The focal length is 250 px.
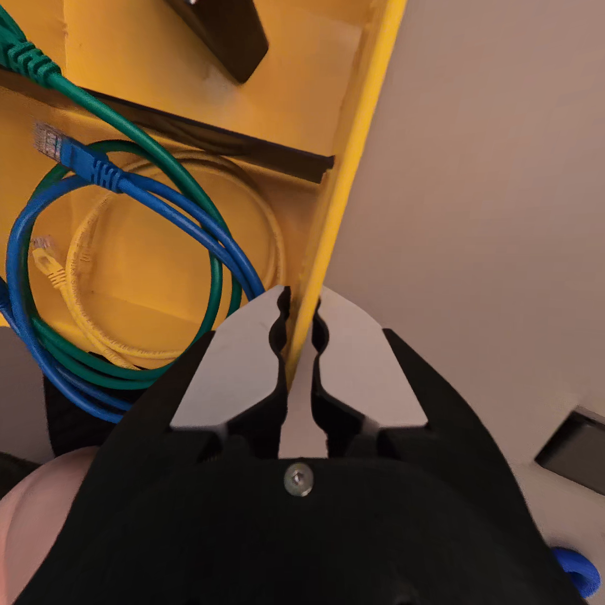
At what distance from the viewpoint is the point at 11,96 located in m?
0.148

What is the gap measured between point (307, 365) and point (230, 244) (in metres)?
0.133

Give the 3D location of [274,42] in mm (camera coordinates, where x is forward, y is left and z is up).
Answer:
(154, 17, 157)

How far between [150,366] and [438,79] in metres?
0.260

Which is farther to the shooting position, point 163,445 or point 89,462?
point 89,462

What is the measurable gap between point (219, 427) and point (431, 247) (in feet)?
0.583

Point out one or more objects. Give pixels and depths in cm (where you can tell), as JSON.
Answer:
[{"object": "yellow bin", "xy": [353, 164], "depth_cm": 8.0}, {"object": "dark rectangle", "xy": [576, 452], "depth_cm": 22.7}, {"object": "blue cord", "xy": [164, 196]}, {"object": "black switch", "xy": [229, 36], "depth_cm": 12.5}, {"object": "coiled green cord", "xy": [131, 131]}, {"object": "black divider", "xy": [229, 141], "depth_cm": 11.6}]

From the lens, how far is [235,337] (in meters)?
0.093

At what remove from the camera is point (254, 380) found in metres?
0.076

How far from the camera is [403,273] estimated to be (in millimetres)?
189

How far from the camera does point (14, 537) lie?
207mm

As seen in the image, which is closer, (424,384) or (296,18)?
(424,384)

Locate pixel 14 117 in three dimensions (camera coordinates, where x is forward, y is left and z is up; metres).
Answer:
(0.152, 0.172, 0.110)

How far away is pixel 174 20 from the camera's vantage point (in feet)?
0.509

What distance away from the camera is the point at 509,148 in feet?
0.522

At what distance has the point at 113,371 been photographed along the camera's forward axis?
0.165 m

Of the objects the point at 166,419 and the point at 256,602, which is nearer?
the point at 256,602

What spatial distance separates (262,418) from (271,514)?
0.083 feet
